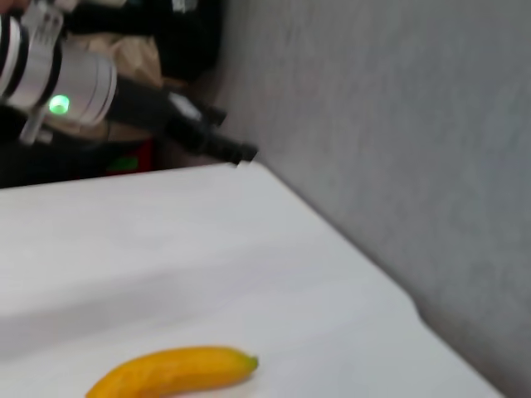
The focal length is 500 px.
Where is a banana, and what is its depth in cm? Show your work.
Position in the image: (175, 371)
Edge pixels: (93, 385), (257, 358)
Span in pixels = sqrt((257 - 93)**2 + (385 - 358)**2) = 166 px
Actual span ~ 15.8 cm
Depth = focal length * actual span / span in pixels = 500 * 15.8 / 166 = 47.6 cm
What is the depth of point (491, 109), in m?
0.571
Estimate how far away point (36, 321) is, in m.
0.520
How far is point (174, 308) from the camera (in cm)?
57.4
